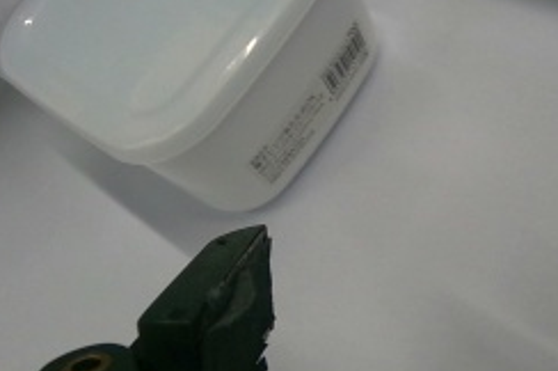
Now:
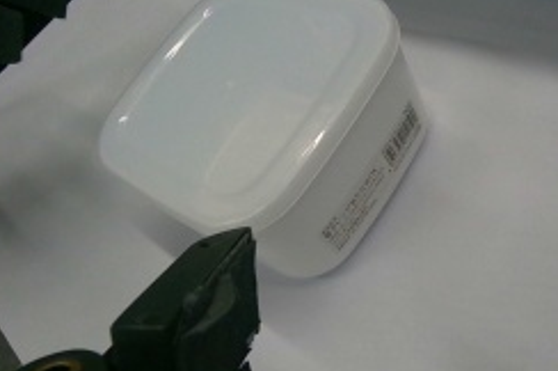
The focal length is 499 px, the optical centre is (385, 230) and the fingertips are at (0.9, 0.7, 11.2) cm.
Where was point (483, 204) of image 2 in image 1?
[435, 142]
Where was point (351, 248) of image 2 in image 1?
[285, 182]
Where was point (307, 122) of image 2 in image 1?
[233, 35]
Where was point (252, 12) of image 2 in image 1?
out of view
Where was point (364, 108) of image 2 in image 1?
[301, 23]
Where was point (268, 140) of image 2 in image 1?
[188, 53]
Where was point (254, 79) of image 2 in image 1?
out of view
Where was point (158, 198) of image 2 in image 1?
[65, 114]
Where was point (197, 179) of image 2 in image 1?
[108, 94]
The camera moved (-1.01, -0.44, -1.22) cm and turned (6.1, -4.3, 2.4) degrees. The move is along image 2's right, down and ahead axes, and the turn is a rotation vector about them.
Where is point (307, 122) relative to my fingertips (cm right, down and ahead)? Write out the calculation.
In image 1: (233, 35)
Lens distortion: small
With the camera's turn undone = (233, 35) rotated by (-6.1, 4.3, -2.4) degrees = (271, 103)
Parallax in x = 271 - 307 = -36 px
Pixels from centre = 271 - 385 = -114 px
Depth = (focal length * move right - pixels from centre * move ahead) / parallax = (499 * (-1.01) - (-114) * (-1.22)) / (-36) = (-503.99 - 139.08) / (-36) = -643.07 / (-36) = 17.9 cm
Right of the camera = (x - centre x) * depth / focal length = (307 - 385) * 17.9 / 499 = -2.8 cm
Down from the camera = (y - centre y) * depth / focal length = (122 - 230) * 17.9 / 499 = -3.9 cm
Offset = (right, down, depth) - fingertips = (-2.8, -3.9, 17.9) - (0.9, 0.7, 11.2) = (-3.7, -4.6, 6.7) cm
Between the fingers? no
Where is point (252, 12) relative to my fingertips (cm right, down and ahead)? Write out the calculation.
In image 1: out of view, so can't triangulate
Depth ≈ 22.1 cm
Right of the camera = (x - centre x) * depth / focal length = (252 - 385) * 22.1 / 499 = -5.9 cm
Down from the camera = (y - centre y) * depth / focal length = (12 - 230) * 22.1 / 499 = -9.7 cm
Offset = (right, down, depth) - fingertips = (-5.9, -9.7, 22.1) - (0.9, 0.7, 11.2) = (-6.8, -10.4, 10.9) cm
Between the fingers? no
